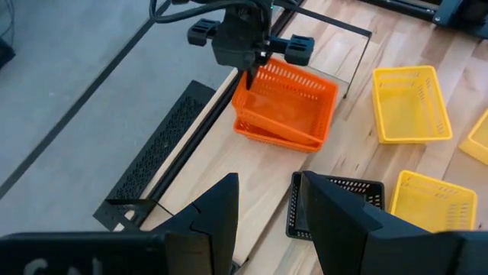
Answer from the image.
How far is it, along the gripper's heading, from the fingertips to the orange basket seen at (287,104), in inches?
Looks like 15.5in.

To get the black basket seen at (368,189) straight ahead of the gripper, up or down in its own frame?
You'd move down.

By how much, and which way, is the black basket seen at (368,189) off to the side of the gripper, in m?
It comes to 0.210m to the right.

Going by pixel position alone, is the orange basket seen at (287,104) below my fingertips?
No.

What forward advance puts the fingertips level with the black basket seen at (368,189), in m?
0.291m along the approach axis.

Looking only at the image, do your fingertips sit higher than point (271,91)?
No.

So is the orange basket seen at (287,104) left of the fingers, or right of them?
Right for the orange basket seen at (287,104).

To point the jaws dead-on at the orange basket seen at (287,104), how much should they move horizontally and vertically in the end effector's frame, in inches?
Shift 2.7in to the right and 1.8in down.

